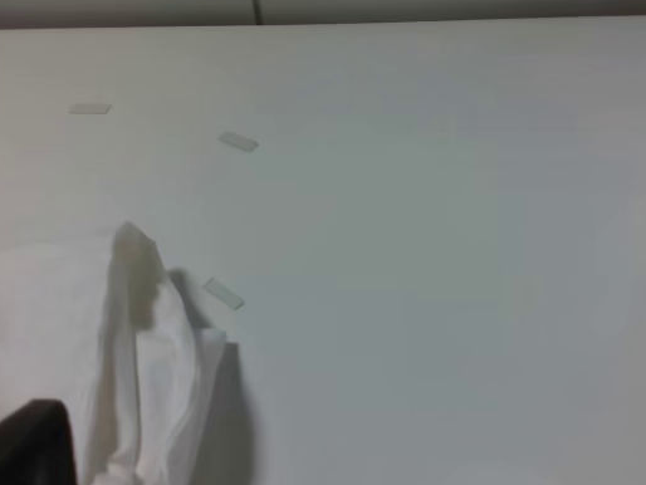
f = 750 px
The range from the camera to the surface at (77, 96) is 583mm.
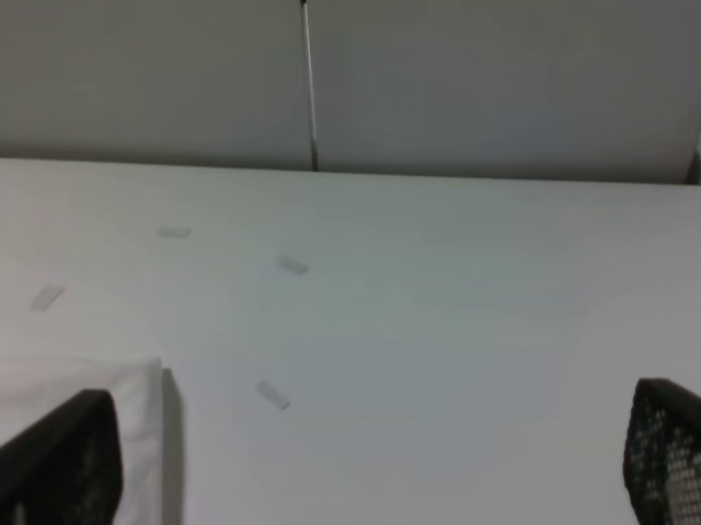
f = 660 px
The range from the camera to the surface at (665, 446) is 108mm.
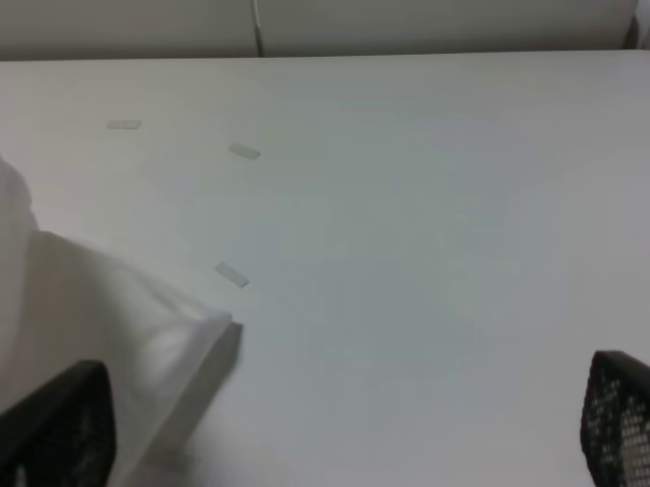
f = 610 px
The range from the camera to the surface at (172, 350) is 368mm.
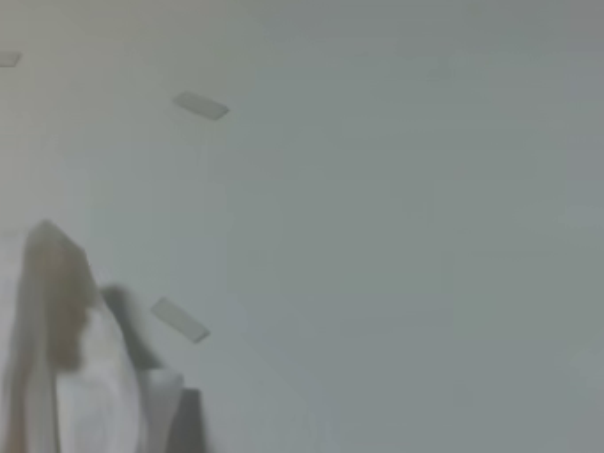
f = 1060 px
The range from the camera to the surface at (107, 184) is 496mm.
